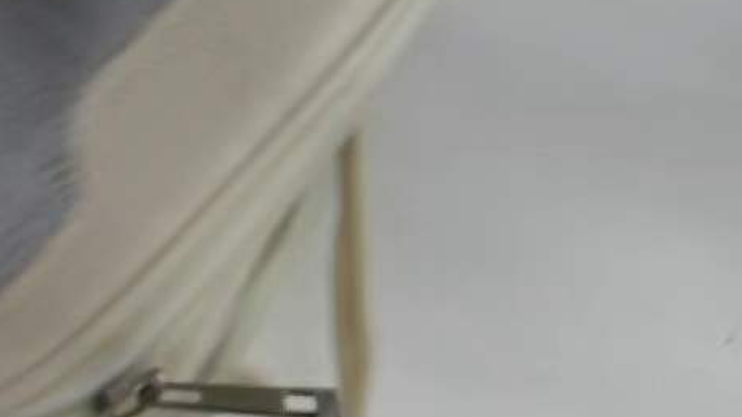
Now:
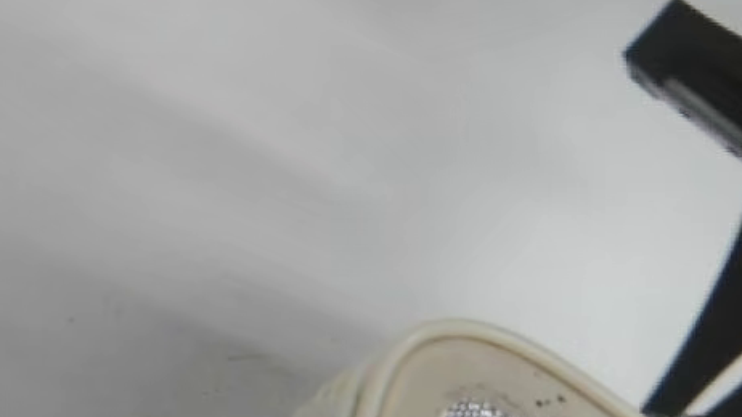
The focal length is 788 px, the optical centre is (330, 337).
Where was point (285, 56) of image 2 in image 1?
out of view
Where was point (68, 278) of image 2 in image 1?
out of view
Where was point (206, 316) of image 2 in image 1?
out of view
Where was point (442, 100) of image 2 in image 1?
out of view
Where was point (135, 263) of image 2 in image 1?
out of view
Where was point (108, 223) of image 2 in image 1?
out of view
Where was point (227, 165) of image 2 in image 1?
out of view
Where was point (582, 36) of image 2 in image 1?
out of view
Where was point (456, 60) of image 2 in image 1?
out of view
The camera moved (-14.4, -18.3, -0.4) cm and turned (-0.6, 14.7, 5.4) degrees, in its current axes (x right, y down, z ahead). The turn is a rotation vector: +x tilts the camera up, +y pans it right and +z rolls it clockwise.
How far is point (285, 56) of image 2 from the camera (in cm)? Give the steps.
Same point in image 1: out of view, so can't triangulate
Depth by eye ≈ 34.9 cm
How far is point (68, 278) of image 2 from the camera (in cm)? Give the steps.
Same point in image 1: out of view, so can't triangulate
Depth by eye ≈ 28.6 cm
